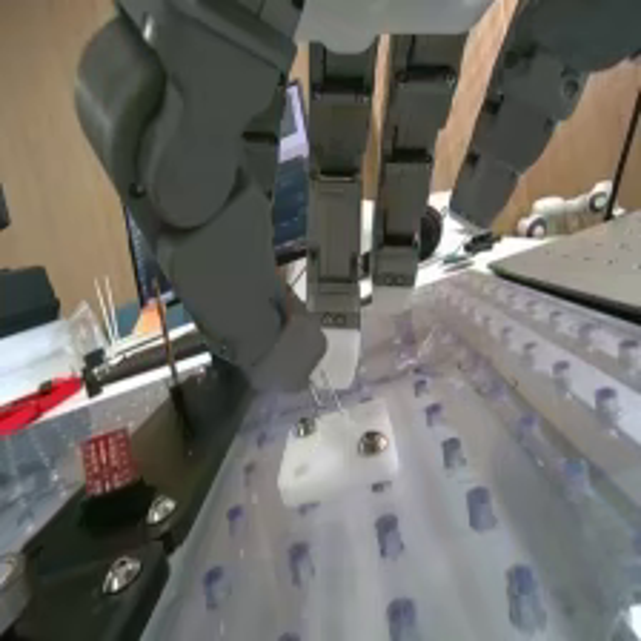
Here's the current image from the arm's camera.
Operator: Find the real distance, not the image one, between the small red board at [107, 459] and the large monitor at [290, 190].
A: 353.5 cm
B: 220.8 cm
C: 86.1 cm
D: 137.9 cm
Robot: C
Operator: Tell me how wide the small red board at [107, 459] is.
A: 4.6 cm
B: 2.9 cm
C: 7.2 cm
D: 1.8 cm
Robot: D
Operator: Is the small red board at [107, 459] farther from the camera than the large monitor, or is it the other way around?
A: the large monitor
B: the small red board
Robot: A
